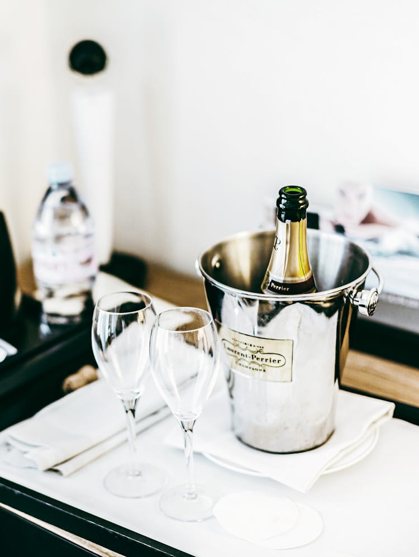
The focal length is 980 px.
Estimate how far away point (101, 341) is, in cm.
106.9
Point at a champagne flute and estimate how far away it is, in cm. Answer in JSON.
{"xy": [185, 393], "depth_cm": 101.5}
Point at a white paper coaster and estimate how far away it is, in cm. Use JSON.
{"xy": [256, 514], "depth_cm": 102.6}
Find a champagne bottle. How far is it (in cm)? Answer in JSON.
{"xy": [290, 247], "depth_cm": 112.0}
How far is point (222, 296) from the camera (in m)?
1.064
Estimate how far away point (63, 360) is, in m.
1.275
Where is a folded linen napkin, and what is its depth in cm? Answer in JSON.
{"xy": [287, 464], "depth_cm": 108.2}
